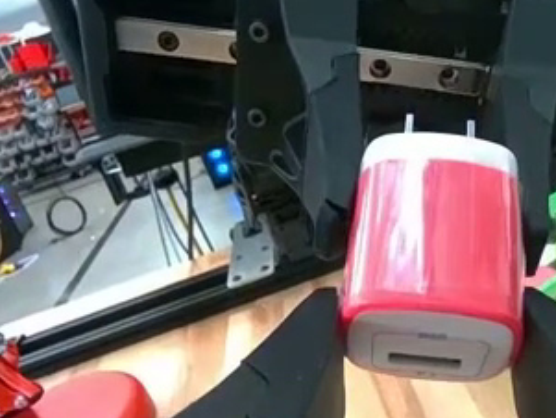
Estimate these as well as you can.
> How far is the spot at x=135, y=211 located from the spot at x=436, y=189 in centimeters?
~453.2 cm
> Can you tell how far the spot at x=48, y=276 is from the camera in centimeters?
~373.2 cm
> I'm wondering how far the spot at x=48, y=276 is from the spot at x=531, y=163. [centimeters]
~388.3 cm
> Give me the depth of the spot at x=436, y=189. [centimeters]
~9.2 cm
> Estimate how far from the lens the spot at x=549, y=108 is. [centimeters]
~12.7 cm
